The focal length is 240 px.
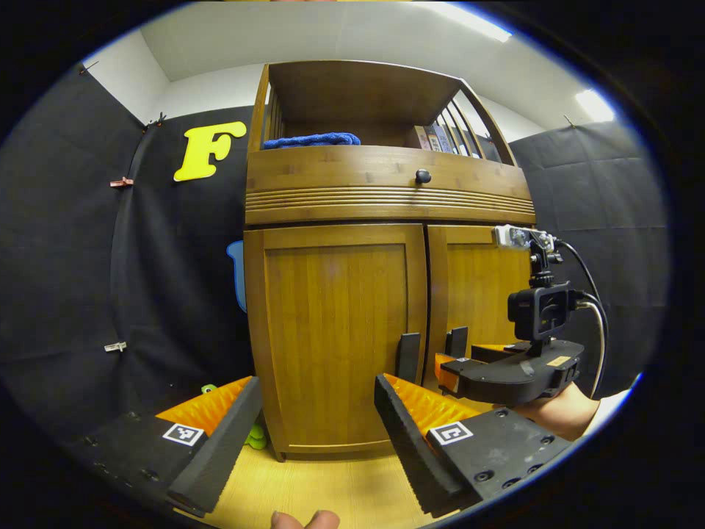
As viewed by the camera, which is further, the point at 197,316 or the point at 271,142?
the point at 197,316

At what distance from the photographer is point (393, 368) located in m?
0.349

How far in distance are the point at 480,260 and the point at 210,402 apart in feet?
1.377

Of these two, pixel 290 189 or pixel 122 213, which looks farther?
pixel 122 213

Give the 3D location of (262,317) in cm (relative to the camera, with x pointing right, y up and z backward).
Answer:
(-13.1, -8.9, -32.0)

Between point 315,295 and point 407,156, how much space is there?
0.308 metres

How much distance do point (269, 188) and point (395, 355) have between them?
1.192 ft

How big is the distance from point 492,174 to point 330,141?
0.326 meters

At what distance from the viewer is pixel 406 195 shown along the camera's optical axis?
0.356m

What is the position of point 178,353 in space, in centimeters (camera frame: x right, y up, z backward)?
(-65.9, -39.4, -66.0)

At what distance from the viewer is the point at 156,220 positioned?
64.3 centimetres

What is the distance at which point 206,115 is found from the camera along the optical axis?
0.720m

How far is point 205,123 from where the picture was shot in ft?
2.352

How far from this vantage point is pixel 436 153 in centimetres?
37.0

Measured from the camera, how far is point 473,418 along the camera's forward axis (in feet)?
0.236

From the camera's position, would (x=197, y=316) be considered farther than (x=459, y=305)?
Yes

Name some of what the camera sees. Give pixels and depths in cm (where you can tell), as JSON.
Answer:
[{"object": "green toy", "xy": [252, 438]}, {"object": "black knob", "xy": [422, 176], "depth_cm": 34.3}, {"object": "dark vertical handle", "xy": [407, 358], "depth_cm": 32.7}, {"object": "blue cloth", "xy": [311, 139], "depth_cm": 38.8}, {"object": "wooden shoe cabinet", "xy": [388, 195], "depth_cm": 35.2}]

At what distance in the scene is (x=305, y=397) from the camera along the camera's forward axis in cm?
33.0
